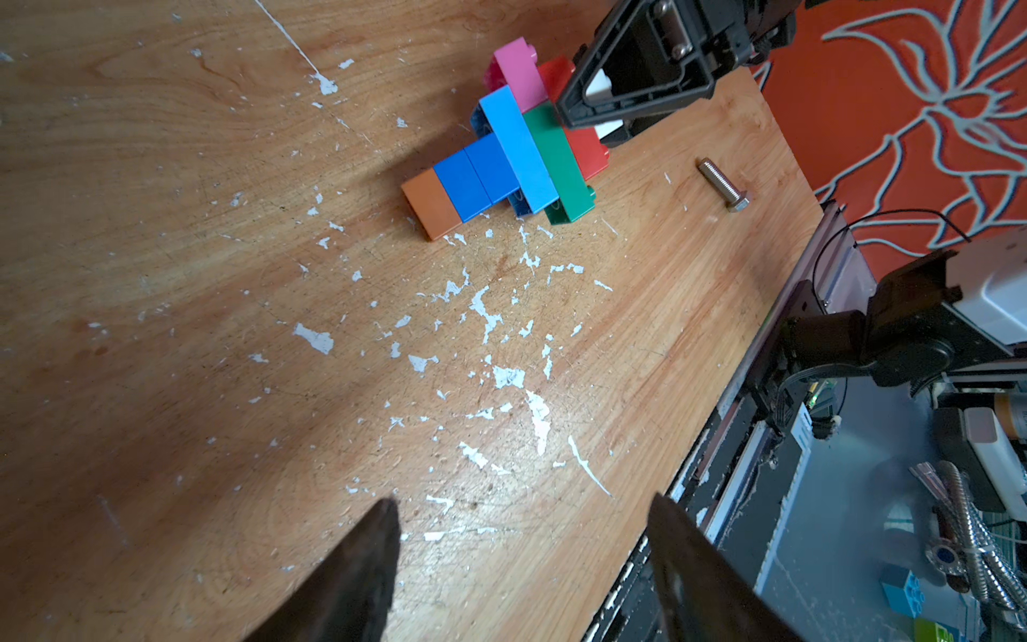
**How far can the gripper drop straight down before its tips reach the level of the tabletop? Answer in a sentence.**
The tips are 5 in up.

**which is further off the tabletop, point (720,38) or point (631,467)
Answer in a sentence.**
It's point (720,38).

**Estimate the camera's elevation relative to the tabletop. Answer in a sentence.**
It's 8 in up.

